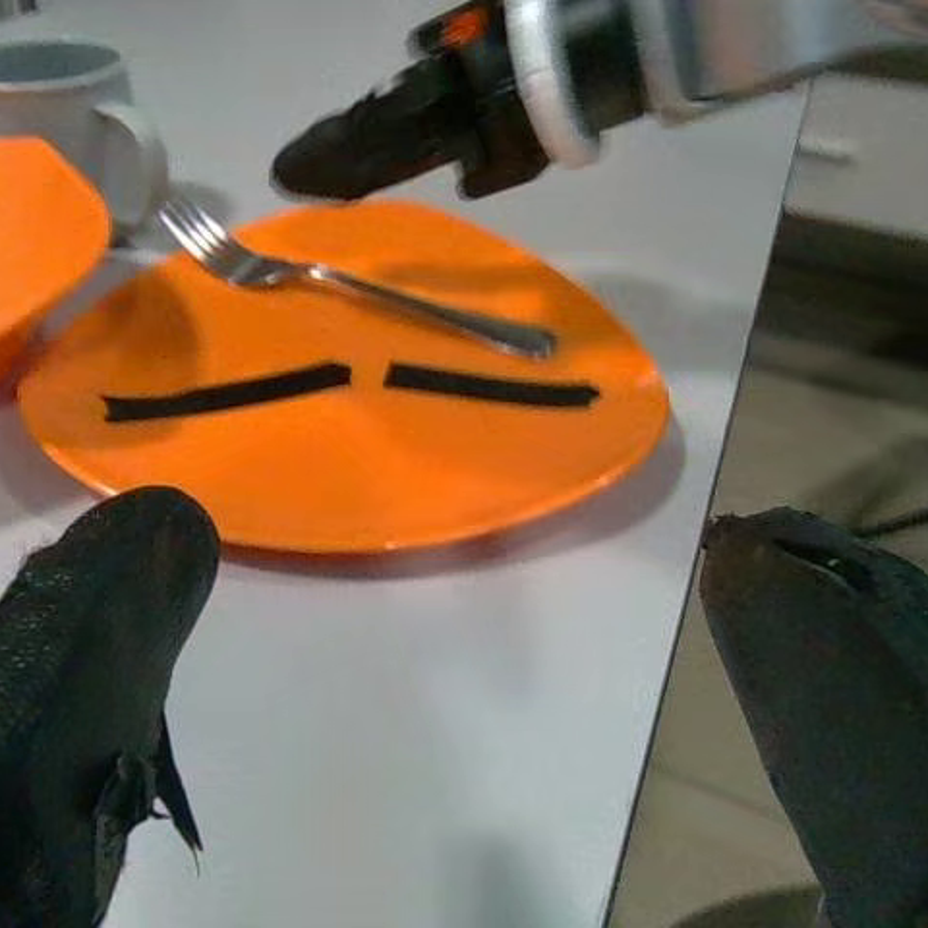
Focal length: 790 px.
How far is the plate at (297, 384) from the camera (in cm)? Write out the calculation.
Actual span ≈ 22.0 cm
Opposite edges: (21, 413), (642, 349)
Span in the image = sqrt((642 - 21)^2 + (413 - 349)^2) = 624 px
Depth = focal length * actual span / span in the image = 790 * 22.0 / 624 = 27.9 cm
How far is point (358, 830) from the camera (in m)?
0.178
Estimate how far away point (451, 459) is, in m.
0.261
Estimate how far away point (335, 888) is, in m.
0.169
